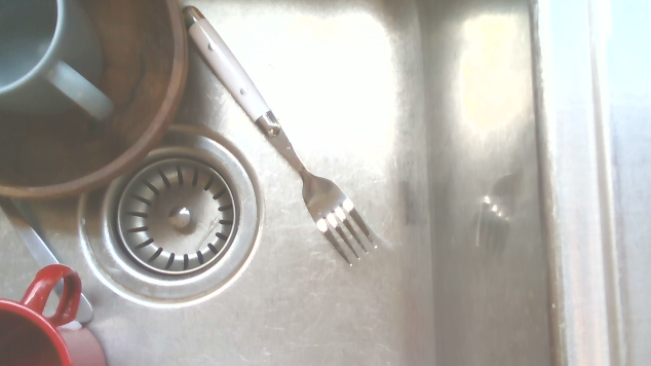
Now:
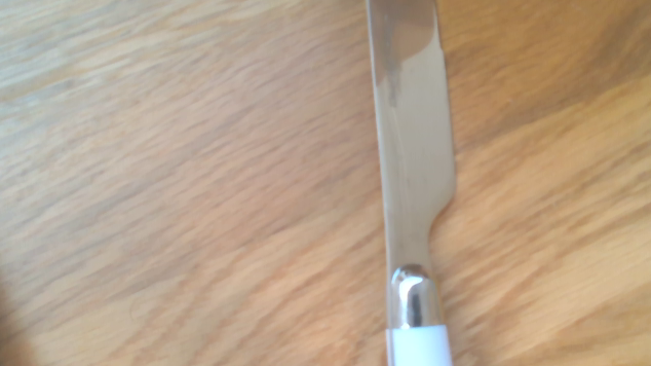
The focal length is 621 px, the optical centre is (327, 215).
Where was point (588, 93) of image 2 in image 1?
out of view
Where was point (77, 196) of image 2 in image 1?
out of view
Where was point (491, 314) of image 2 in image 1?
out of view
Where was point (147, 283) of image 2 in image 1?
out of view
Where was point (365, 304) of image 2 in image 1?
out of view
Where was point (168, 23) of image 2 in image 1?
out of view
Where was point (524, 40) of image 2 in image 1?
out of view
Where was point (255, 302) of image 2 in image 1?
out of view
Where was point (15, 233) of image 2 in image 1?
out of view
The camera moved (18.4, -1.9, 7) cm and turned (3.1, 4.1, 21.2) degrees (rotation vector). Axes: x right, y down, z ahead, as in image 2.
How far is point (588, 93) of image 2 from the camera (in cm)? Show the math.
Match in image 1: out of view, so can't triangulate
Depth by eye ≈ 16.8 cm
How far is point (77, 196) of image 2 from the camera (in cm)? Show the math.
Match in image 1: out of view, so can't triangulate
Depth by eye ≈ 16.1 cm
